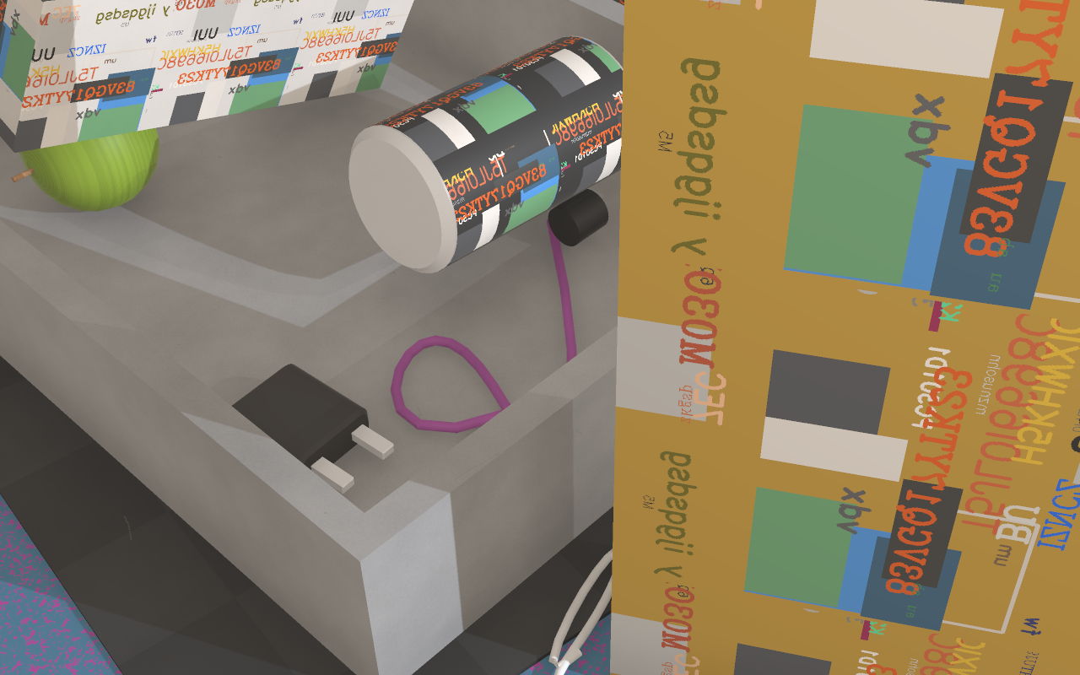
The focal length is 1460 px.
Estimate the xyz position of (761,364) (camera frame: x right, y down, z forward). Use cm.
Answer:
(5.8, 0.7, 38.6)

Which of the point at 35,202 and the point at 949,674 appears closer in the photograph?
the point at 949,674

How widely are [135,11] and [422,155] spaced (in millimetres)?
134

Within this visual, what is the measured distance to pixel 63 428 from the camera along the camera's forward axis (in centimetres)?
59.6

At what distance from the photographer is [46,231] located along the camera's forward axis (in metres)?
0.69

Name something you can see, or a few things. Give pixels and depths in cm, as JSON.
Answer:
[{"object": "can", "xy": [489, 153], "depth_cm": 59.4}]

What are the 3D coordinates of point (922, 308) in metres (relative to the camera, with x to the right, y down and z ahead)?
(0.094, -0.007, 0.359)

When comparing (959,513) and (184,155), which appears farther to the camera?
(184,155)

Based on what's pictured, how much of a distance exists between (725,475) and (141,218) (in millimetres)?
377

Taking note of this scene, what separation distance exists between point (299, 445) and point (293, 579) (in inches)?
2.81

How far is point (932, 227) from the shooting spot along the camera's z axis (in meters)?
0.34

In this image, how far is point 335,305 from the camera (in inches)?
25.31

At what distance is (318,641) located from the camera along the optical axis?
51.7cm

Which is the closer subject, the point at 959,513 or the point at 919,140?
the point at 919,140

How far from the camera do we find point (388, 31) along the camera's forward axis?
72.4 cm

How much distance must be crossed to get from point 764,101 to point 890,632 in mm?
193

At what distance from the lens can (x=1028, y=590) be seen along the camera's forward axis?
1.373 ft

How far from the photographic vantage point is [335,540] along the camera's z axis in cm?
45.4
